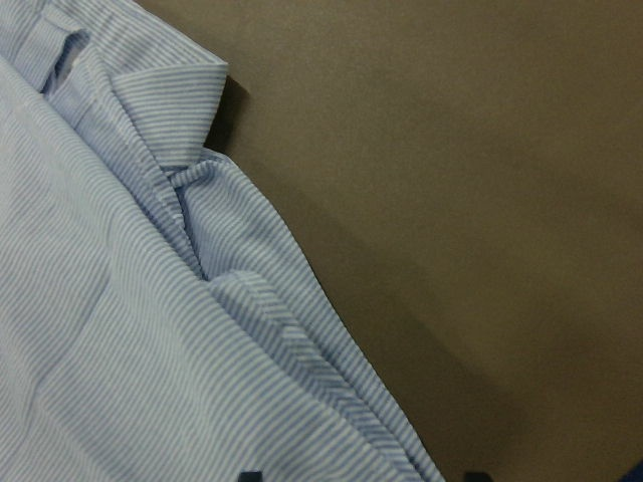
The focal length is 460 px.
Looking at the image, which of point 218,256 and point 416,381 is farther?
point 218,256

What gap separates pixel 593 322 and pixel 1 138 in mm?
276

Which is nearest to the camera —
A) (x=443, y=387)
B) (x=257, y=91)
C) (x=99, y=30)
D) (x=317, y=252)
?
(x=443, y=387)

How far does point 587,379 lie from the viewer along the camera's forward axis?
0.149 meters

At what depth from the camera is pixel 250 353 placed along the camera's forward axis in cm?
16.0

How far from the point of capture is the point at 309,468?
149mm

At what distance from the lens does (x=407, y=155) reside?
0.587 feet

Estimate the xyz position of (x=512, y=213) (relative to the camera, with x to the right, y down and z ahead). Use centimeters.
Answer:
(6.7, -0.9, 16.4)

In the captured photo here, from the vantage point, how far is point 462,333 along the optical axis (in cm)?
16.3

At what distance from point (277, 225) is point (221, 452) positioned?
0.085 meters

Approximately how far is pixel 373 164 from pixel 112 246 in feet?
0.364

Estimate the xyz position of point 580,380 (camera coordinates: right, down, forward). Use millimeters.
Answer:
(83, 45, 150)

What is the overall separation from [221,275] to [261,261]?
16mm

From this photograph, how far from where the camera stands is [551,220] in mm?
160

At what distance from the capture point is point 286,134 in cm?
19.7

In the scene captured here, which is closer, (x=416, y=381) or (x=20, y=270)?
(x=416, y=381)

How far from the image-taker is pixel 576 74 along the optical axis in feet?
0.539

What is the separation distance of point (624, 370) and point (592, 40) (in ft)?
0.372

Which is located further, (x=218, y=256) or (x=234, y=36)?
(x=234, y=36)

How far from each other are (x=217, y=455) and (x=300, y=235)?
8.5cm

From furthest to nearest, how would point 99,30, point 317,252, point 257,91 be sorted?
point 99,30 → point 257,91 → point 317,252

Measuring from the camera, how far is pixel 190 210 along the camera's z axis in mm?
198

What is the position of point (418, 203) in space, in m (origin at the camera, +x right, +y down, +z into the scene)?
(0.036, -0.014, 0.175)
